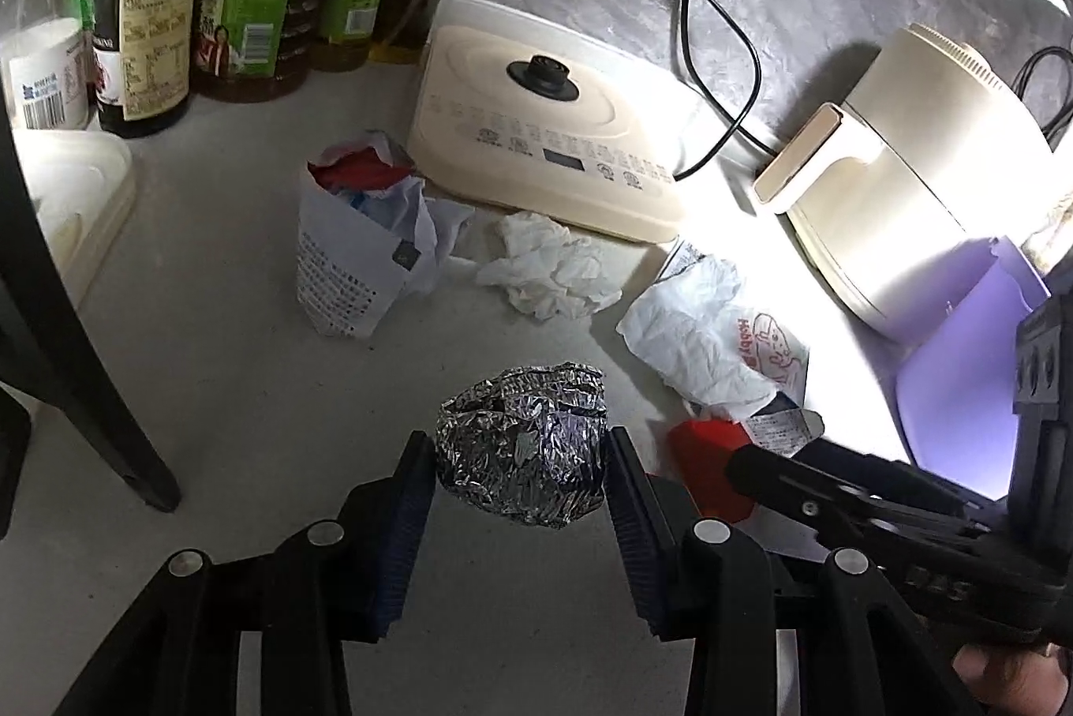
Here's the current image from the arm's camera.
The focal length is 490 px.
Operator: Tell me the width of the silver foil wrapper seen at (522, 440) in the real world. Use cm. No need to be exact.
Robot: roughly 4 centimetres
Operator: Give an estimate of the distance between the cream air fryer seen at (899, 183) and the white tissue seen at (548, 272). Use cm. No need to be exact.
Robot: roughly 31 centimetres
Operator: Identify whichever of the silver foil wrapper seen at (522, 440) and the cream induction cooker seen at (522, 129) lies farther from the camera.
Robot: the cream induction cooker
